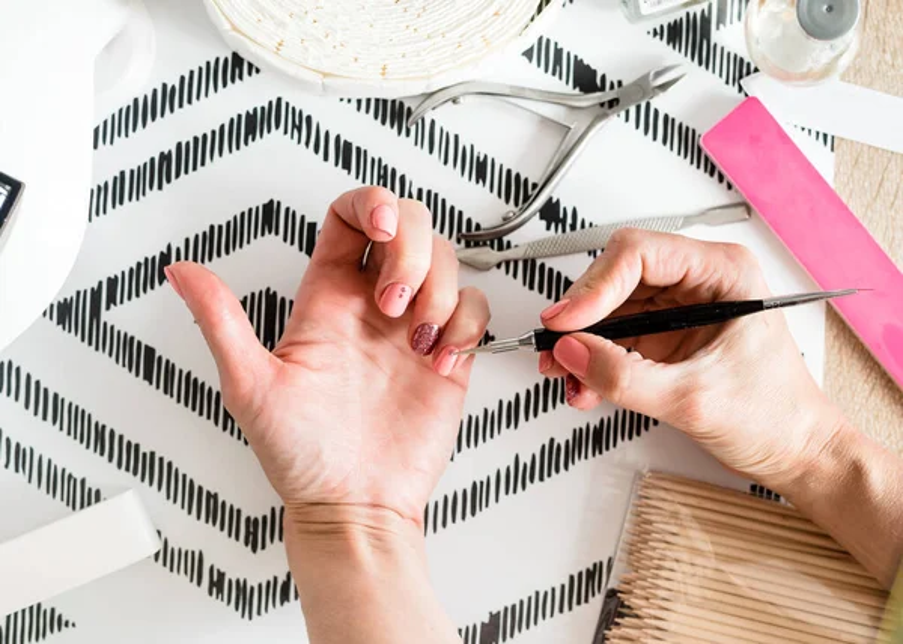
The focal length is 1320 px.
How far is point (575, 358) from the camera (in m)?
0.493
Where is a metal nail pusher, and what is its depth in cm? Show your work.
Location: (596, 236)
Opposite edges: (461, 261), (747, 209)
Span in pixels = sqrt((747 - 461)^2 + (261 - 209)^2) = 291 px
True span: about 12.2 cm
Depth = focal length * true span / span in pixels = 1320 * 12.2 / 291 = 55.3 cm
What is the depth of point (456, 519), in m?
0.558
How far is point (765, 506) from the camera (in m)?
0.554
